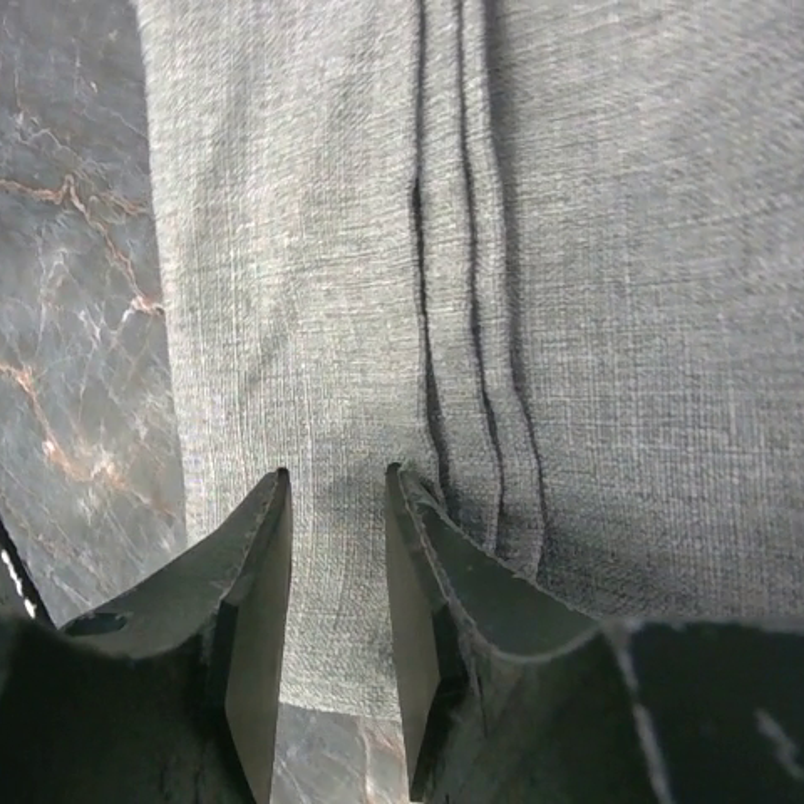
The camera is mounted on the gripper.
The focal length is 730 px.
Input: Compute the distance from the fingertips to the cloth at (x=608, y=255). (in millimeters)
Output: 68
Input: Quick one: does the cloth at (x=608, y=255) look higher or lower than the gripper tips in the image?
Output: higher
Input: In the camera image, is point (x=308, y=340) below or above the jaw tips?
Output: above
